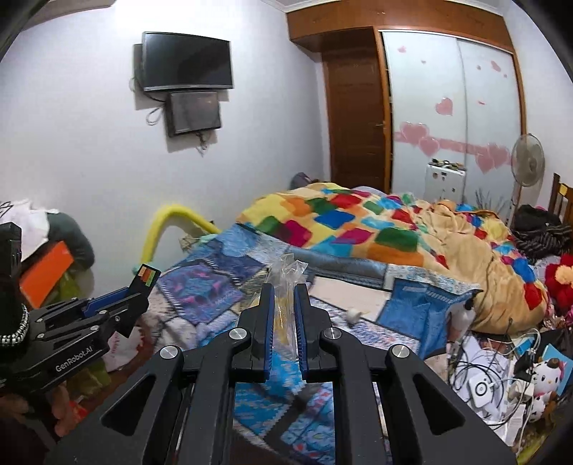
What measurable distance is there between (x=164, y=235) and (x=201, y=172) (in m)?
0.496

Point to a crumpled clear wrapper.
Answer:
(285,308)

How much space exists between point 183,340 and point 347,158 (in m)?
2.871

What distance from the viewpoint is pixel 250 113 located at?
5.423 ft

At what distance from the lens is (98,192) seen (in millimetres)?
862

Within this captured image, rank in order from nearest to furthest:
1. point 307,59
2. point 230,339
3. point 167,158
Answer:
1. point 230,339
2. point 167,158
3. point 307,59

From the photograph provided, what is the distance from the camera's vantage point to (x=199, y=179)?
1.418 metres

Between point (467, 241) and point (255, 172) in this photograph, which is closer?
point (467, 241)

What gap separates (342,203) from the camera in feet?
3.469

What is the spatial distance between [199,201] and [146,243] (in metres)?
0.478

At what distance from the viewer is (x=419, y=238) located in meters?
0.641

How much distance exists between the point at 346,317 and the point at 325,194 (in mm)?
823

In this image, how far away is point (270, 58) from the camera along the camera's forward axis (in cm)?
164.3

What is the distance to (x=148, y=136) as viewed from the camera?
3.382 feet

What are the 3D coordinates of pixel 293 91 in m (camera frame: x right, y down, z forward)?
(0.151, -1.602, 2.052)

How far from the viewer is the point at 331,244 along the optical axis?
75.5cm

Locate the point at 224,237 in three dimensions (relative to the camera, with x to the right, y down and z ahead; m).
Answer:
(-0.232, 0.003, 0.923)

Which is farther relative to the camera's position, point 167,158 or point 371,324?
point 167,158
